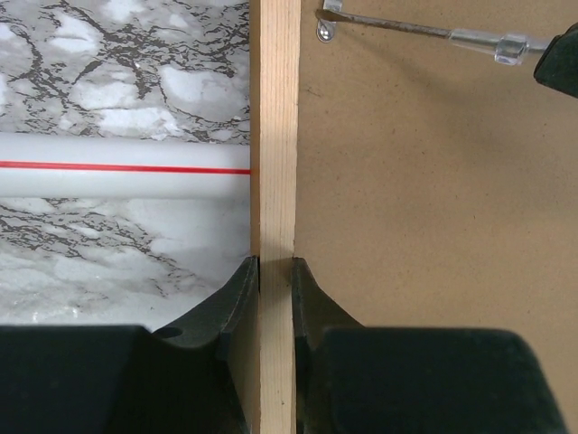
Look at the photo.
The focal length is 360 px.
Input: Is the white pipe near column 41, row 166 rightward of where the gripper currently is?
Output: No.
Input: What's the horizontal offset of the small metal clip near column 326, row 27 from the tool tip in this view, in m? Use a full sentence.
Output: I need to move sideways to line up with the small metal clip near column 326, row 27, and the move is 0.021 m right.
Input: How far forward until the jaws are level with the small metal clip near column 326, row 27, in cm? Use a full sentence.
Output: Along the tool axis, the small metal clip near column 326, row 27 sits beyond the tool tip by 6.8 cm.
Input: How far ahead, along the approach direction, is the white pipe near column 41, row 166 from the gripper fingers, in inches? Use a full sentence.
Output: The approach-axis offset between the TCP and the white pipe near column 41, row 166 is 0.7 in.
